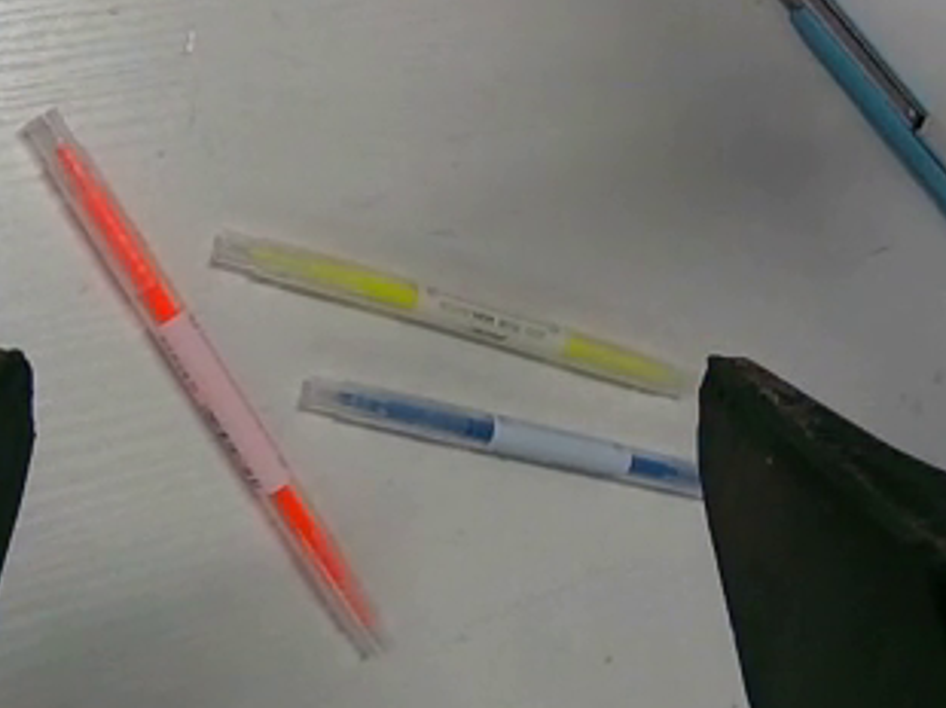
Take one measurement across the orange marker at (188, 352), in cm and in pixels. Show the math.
Physical size ≈ 15.2 cm
Endpoints: (40, 120), (376, 647)
Size in pixels = √((376 − 40)² + (647 − 120)²) = 625 px
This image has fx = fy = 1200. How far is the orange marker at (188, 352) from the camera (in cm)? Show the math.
Depth = focal length × physical size ÷ size in pixels = 1200 × 15.2 ÷ 625 = 29.2 cm
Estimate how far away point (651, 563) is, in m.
0.349
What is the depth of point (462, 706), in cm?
31.3
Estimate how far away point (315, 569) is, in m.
0.292
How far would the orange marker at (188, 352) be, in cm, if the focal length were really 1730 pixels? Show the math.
Depth = focal length × physical size ÷ size in pixels = 1730 × 15.2 ÷ 625 = 42.1 cm
